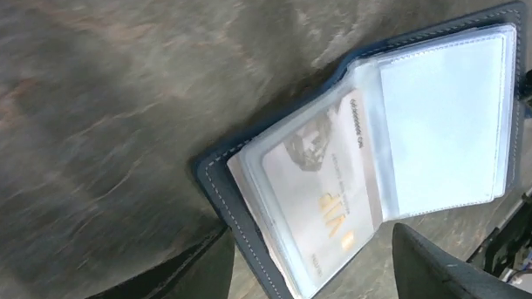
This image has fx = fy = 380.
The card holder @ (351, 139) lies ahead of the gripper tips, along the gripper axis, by 0.039 meters.
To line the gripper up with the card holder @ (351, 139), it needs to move 0.018 meters right.
